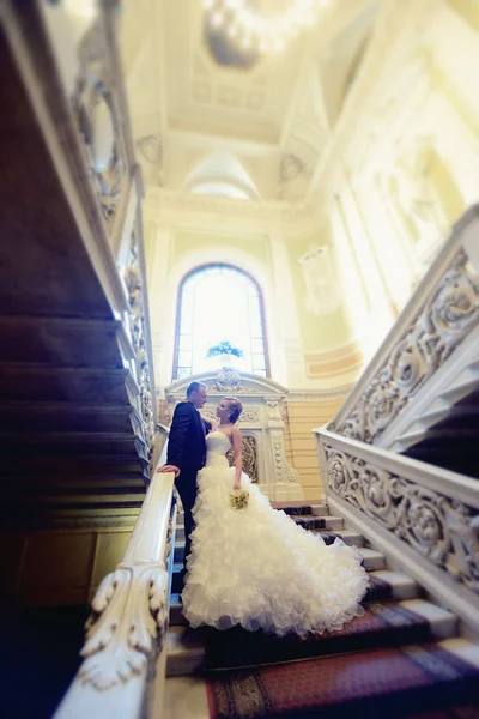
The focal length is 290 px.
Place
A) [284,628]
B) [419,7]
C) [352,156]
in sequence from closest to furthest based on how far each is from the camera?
[284,628], [419,7], [352,156]

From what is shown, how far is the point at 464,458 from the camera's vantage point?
2.70 metres

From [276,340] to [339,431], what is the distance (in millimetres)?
4358

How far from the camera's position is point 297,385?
6.73 meters

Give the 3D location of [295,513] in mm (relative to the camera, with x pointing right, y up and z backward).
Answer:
(626, -1730, -3301)

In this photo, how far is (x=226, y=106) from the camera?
9398mm

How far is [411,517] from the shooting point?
2.14m

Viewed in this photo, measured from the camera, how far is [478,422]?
2283 mm

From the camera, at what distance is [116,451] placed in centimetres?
267

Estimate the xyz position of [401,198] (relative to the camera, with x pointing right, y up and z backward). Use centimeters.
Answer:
(358, 355, -647)

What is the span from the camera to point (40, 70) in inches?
34.6

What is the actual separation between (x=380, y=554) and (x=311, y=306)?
20.7 feet

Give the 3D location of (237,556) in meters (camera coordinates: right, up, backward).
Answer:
(-0.01, -1.08, -1.60)

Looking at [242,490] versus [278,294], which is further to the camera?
[278,294]

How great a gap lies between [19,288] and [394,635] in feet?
8.54

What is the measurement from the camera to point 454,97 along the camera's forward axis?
17.1 feet

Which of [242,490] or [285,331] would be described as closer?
[242,490]

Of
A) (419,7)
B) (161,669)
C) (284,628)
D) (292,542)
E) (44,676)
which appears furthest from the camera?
(419,7)

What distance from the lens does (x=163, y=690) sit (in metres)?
1.26

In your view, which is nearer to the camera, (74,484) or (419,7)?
(74,484)

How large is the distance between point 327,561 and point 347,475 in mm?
1226

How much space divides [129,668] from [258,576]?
0.90 meters

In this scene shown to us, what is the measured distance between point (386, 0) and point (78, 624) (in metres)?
13.0
